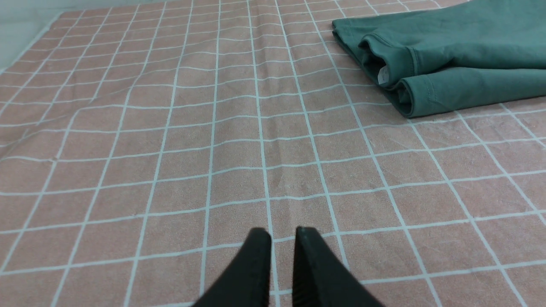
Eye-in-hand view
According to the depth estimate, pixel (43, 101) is 0.462 meters from the camera.
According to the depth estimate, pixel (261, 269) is 0.089 meters from the camera.
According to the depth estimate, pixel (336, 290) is 0.080 meters from the camera.
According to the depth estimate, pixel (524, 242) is 0.263 meters from the camera.
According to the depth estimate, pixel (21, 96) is 0.475 meters from the camera.
